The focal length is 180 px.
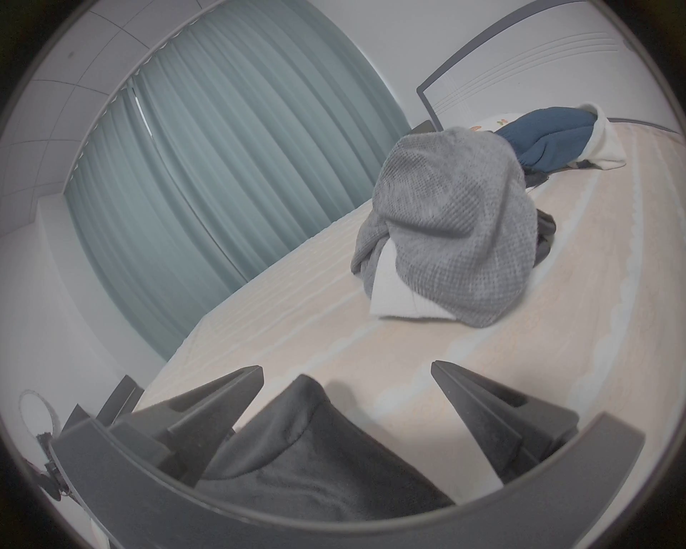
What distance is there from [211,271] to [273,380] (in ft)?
4.855

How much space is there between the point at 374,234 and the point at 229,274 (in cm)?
142.9

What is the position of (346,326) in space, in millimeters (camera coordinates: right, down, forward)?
(4, 57, 200)

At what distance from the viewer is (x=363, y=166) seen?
4.042ft

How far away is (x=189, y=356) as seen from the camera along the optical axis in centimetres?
50.4

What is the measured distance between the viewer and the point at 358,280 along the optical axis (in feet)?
0.902

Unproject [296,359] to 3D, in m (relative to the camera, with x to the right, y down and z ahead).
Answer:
(-0.054, 0.098, 0.200)

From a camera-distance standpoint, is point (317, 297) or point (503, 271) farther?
point (317, 297)

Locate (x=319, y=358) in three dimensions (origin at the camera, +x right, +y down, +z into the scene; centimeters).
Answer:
(-2.4, 8.7, 18.1)

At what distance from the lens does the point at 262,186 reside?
1144 millimetres

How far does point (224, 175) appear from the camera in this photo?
1066 millimetres

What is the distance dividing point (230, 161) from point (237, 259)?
27.90 inches

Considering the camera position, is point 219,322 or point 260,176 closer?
point 219,322

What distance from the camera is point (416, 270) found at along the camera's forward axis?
0.116m

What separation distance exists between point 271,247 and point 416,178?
128.5cm

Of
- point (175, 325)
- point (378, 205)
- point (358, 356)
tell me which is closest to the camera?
point (358, 356)

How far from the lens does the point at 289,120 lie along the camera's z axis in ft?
3.320

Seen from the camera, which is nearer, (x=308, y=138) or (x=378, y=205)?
(x=378, y=205)

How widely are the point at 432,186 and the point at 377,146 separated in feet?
4.611

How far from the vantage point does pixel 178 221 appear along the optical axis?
1.122 m

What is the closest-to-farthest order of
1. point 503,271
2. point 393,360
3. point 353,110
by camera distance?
1. point 503,271
2. point 393,360
3. point 353,110

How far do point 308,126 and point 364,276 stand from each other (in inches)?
52.55

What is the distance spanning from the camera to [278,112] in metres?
0.974
